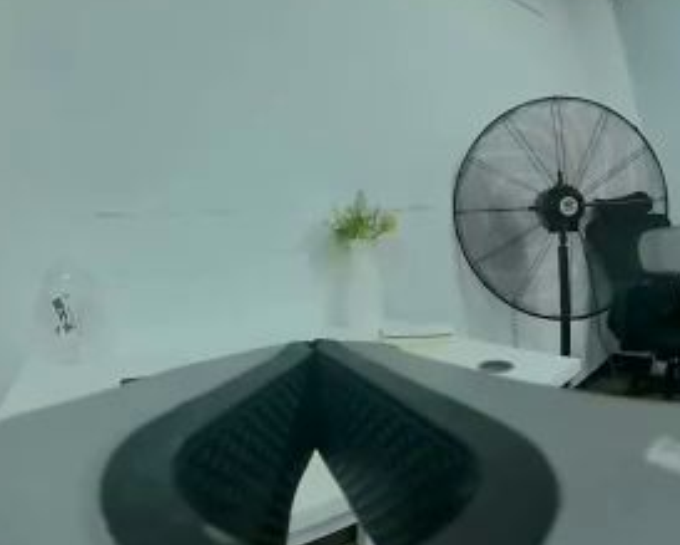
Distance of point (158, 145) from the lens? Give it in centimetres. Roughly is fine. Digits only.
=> 76
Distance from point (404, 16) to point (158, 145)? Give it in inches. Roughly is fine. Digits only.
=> 38
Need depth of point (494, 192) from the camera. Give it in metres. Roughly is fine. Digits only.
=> 1.28
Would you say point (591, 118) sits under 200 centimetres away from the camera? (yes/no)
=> Yes
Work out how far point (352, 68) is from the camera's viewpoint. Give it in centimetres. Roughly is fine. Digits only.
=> 102
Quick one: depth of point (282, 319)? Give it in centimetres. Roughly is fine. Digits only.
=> 99
